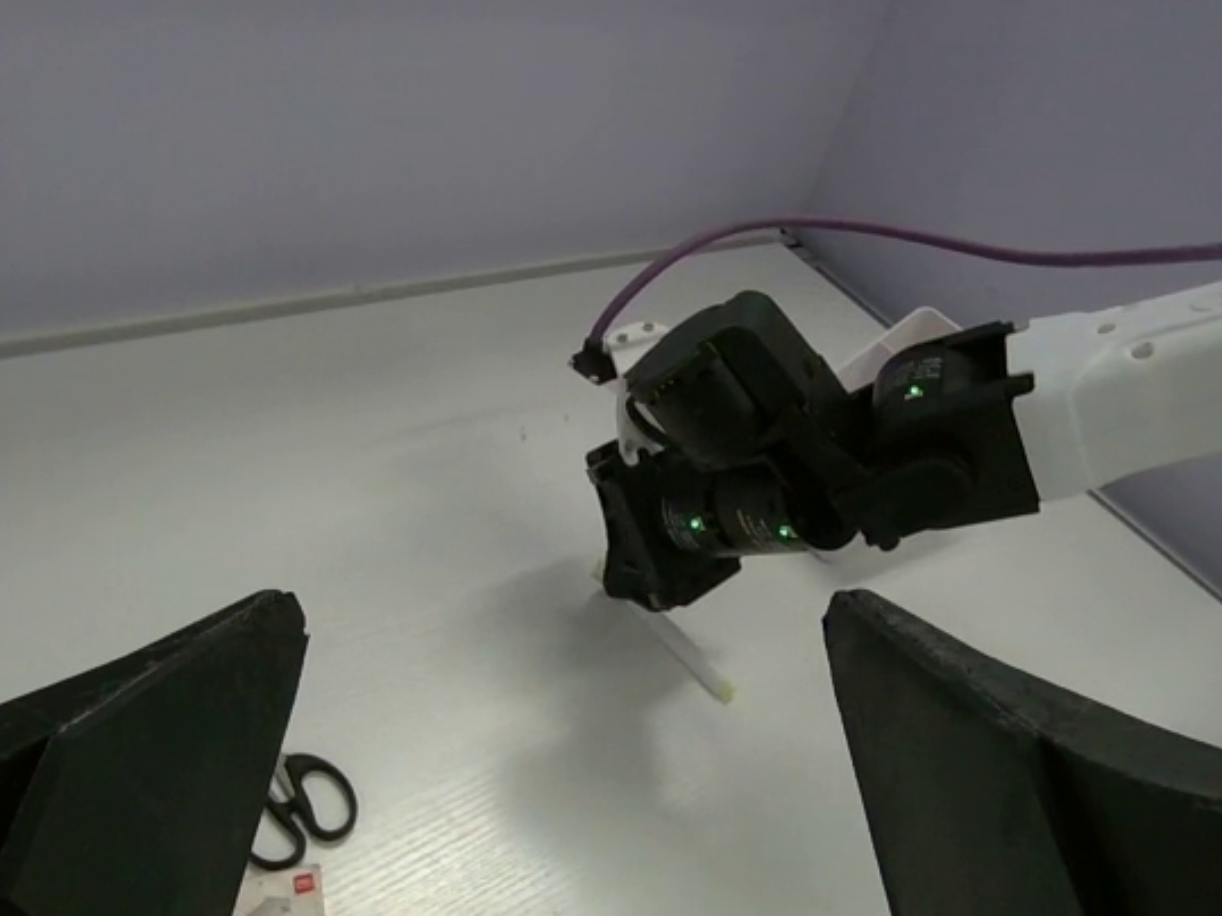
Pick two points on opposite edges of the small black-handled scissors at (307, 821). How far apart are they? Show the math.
Physical size ≈ 5.2 cm
Opposite edges: (295, 865), (325, 760)
Apparent size = √((325 - 295)² + (865 - 760)²) = 109 px
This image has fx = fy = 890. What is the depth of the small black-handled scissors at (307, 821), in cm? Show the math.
Distance from the camera = focal length · physical size / apparent size = 890 · 5.2 / 109 = 42.5 cm
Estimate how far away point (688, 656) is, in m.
0.554
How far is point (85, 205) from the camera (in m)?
0.628
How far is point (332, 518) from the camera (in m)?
0.570
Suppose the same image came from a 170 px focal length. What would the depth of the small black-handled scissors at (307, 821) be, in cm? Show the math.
Distance from the camera = focal length · physical size / apparent size = 170 · 5.2 / 109 = 8.1 cm
